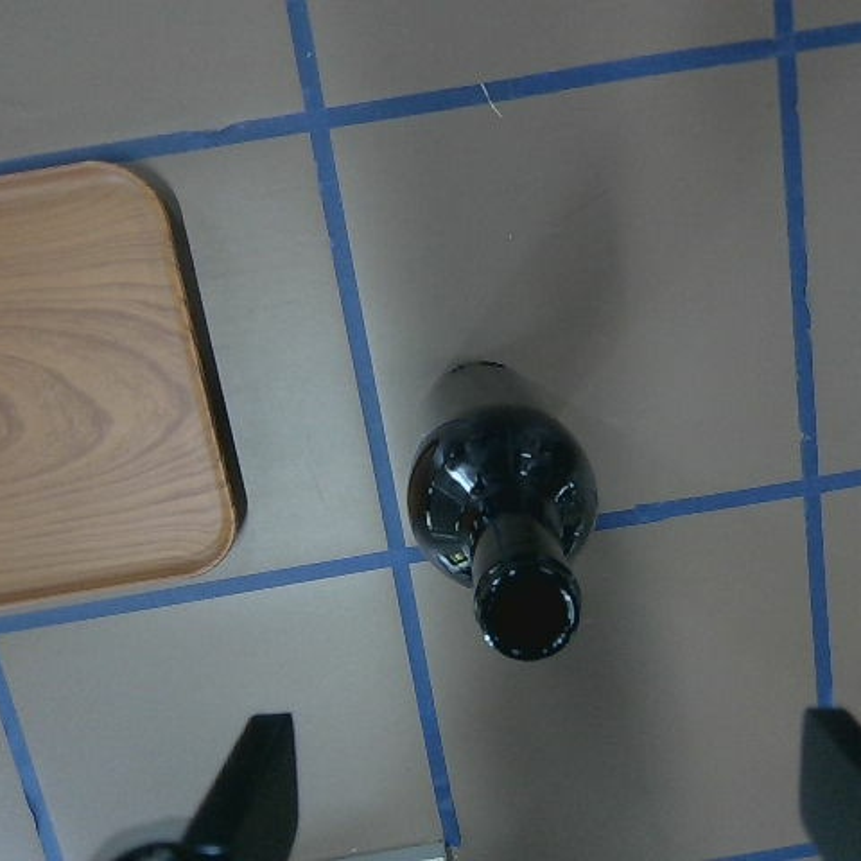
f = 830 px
What's the move from fingertips to the bottle seen at x=503, y=488, per gripper axis?
=> Left 0.005 m, up 0.023 m, forward 0.133 m
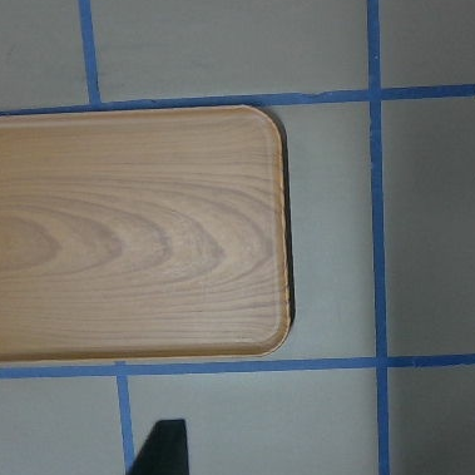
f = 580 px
What's the move from fingertips to the tray seen at x=120, y=234, per gripper axis?
=> Left 0.190 m, up 0.006 m, forward 0.365 m
